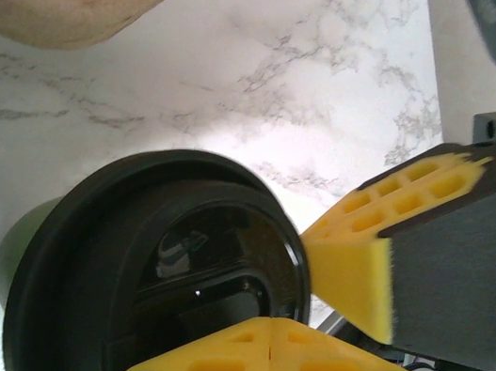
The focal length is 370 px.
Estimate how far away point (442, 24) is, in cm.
52.9
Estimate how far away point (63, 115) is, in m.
0.175
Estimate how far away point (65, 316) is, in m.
0.076
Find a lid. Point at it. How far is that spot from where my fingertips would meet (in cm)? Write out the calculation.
Where the fingertips would meet: at (271, 337), depth ≈ 9.5 cm
Lid: at (146, 300), depth ≈ 7.9 cm
Forward = object depth − fingertip depth = 7.9 − 9.5 = -1.6 cm
Right of the fingertips ≈ -2.7 cm
Down from the fingertips ≈ -1.3 cm
Straight-line distance = √(forward² + right² + down²) = √((-1.6)² + (-2.7)² + (-1.3)²) = 3.4 cm
